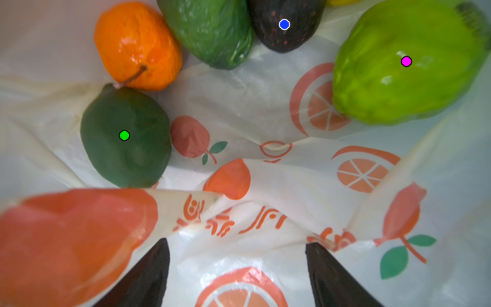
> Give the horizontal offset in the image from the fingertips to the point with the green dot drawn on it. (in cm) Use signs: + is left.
9
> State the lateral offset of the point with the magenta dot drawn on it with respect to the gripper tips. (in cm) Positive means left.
-10
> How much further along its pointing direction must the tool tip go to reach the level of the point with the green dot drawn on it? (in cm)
6
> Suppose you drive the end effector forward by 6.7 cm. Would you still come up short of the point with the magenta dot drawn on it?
No
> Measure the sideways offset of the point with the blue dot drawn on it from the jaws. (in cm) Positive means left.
-3
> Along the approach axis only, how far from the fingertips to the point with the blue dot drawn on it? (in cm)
8
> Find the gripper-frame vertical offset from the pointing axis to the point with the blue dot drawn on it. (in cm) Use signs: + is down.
-11
